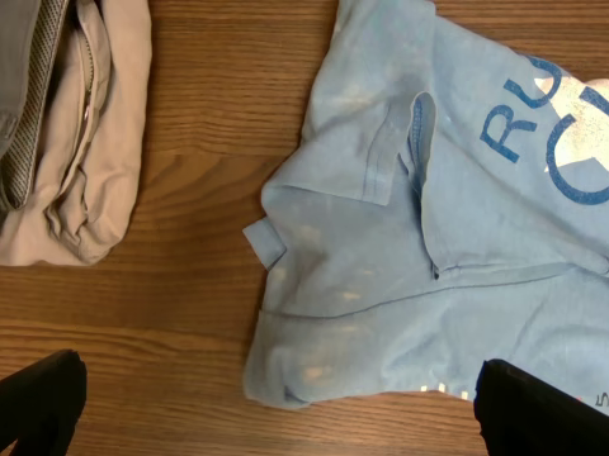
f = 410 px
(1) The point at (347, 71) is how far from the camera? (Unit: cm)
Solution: About 24.9 centimetres from the camera.
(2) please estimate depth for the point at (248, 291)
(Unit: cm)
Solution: 28.0 centimetres or so.
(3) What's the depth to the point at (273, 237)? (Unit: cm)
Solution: Somewhere near 27.7 centimetres.
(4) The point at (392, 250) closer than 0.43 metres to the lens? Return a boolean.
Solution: true
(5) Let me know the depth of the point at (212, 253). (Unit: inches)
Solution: Its depth is about 10.9 inches.
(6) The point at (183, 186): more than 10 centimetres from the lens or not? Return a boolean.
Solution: true
